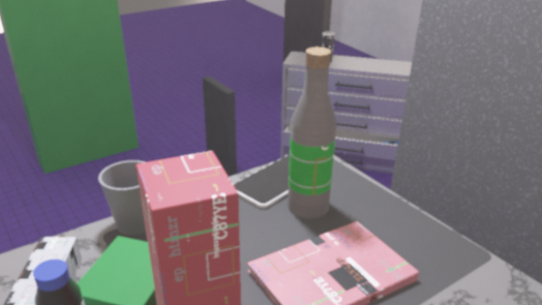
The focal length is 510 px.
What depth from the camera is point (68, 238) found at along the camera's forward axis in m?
0.618

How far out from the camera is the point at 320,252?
63.5 centimetres

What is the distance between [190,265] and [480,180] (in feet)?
2.204

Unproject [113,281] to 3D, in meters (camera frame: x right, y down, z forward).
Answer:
(-0.172, 0.141, 0.545)

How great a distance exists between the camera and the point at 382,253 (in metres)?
0.635

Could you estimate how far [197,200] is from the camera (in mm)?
385

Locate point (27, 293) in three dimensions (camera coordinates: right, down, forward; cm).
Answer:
(-26.2, 15.1, 53.5)

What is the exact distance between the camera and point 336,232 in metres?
0.672

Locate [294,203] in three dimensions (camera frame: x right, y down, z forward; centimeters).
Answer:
(3.3, 7.1, 71.8)

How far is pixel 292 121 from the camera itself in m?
0.673

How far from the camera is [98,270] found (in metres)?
0.560

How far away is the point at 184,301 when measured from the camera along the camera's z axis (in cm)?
42.5

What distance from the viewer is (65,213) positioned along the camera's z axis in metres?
2.157
